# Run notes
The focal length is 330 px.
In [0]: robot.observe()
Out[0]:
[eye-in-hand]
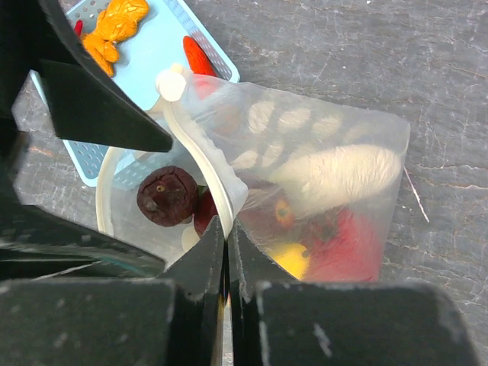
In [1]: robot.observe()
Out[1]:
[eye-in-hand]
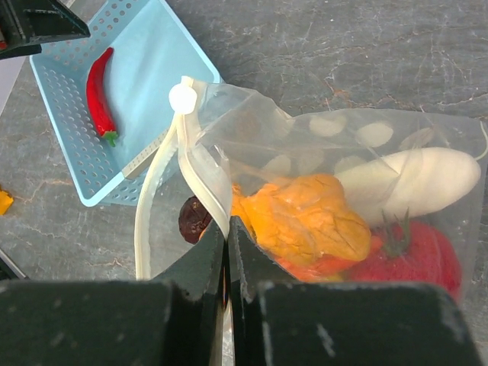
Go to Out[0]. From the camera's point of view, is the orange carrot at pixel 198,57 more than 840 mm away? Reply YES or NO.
NO

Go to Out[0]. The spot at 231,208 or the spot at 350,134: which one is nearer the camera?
The spot at 231,208

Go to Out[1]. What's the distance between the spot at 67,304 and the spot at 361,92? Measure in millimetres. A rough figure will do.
Approx. 352 mm

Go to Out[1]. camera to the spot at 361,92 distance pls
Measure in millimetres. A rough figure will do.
Approx. 339 mm

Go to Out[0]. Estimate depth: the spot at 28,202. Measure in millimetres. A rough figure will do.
Approx. 466 mm

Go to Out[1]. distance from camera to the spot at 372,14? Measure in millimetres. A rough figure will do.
Approx. 350 mm

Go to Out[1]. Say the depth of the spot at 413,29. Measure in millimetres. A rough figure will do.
Approx. 329 mm

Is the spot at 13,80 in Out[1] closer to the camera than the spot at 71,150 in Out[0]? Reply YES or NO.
NO

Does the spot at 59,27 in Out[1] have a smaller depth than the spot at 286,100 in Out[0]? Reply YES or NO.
YES

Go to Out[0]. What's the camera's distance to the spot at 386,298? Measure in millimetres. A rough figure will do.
Approx. 34 mm

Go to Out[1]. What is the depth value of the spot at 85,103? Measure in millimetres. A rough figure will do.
Approx. 500 mm

